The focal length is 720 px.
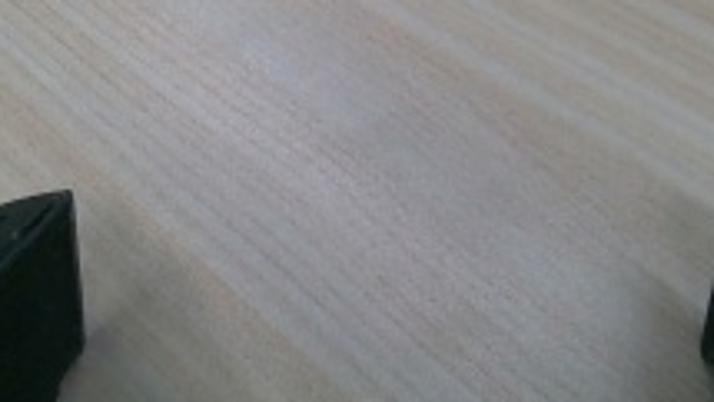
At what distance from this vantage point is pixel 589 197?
0.366 ft

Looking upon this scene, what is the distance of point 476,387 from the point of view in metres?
0.098

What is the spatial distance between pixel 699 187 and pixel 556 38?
0.034 metres

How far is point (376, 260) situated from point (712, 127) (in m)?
0.059

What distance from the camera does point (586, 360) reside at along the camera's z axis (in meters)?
0.100

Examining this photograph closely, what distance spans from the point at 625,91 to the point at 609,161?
0.047 feet

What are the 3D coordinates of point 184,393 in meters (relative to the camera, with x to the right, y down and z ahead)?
(-0.023, 0.026, 0.096)

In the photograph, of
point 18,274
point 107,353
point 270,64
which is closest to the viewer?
point 18,274

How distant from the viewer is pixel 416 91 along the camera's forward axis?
0.390 ft

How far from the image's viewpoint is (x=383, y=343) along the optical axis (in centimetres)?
10.0

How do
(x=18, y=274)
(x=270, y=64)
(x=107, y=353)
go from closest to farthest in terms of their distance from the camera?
(x=18, y=274) → (x=107, y=353) → (x=270, y=64)

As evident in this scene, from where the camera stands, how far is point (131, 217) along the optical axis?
0.107m

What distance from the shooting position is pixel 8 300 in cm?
6.5

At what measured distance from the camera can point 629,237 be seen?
10.9cm

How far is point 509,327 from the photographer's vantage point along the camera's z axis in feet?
0.335

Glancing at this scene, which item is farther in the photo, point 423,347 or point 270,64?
point 270,64

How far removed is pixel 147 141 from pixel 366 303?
0.043 metres

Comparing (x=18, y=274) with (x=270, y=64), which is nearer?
(x=18, y=274)

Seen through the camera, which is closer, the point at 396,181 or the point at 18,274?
the point at 18,274

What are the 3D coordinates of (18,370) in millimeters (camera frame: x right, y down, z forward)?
(-32, 16, 68)

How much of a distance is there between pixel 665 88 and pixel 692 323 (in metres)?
0.040

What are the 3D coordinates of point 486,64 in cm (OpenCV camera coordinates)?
(2.2, -2.3, 12.2)
